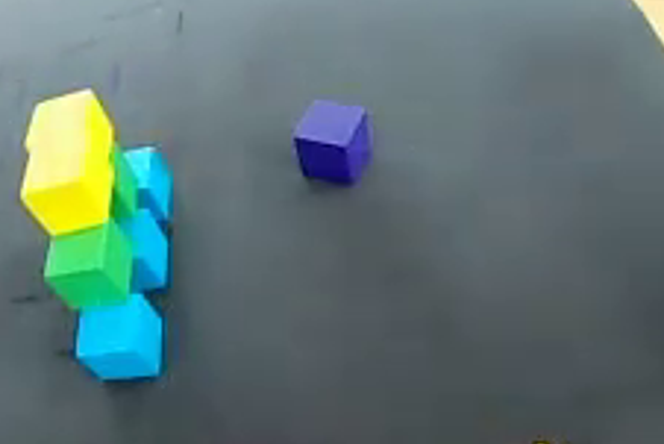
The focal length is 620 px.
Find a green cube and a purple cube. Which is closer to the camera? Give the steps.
Green cube: pixel (92, 263), depth ≈ 25.1 cm
Purple cube: pixel (333, 130), depth ≈ 31.3 cm
Compare the depths: 25.1 < 31.3
Closer: green cube
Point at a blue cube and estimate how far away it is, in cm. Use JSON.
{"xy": [118, 336], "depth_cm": 26.5}
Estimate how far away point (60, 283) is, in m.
0.255
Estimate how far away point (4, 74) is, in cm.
45.4
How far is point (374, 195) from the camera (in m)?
0.326
